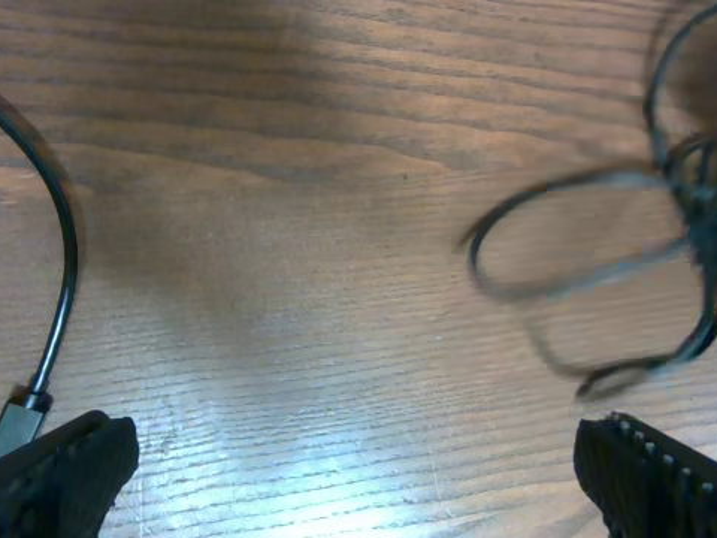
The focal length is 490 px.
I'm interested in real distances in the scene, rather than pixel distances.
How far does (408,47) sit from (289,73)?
2.44 inches

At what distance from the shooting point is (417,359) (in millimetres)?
241

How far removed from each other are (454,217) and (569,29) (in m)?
0.127

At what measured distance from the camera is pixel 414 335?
0.240 m

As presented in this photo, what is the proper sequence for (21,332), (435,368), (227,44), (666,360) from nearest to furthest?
(21,332)
(227,44)
(435,368)
(666,360)

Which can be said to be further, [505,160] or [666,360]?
[666,360]

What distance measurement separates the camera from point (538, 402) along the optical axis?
0.260 meters

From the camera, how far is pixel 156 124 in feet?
0.679

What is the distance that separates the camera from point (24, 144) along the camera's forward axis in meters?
0.192

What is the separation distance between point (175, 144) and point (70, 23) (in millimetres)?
62

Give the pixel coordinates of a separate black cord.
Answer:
[66, 284]

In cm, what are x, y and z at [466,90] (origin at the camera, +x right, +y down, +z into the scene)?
(5.5, -9.1, 24.7)

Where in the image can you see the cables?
(595, 269)

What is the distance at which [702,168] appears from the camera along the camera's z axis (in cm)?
29.1

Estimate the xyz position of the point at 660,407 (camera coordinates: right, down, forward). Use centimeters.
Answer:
(17.8, 8.2, 28.4)

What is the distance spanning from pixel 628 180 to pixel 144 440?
0.932 feet

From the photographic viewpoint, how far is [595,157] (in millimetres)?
269

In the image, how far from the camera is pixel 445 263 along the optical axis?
0.802 ft

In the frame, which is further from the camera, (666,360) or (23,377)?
(666,360)
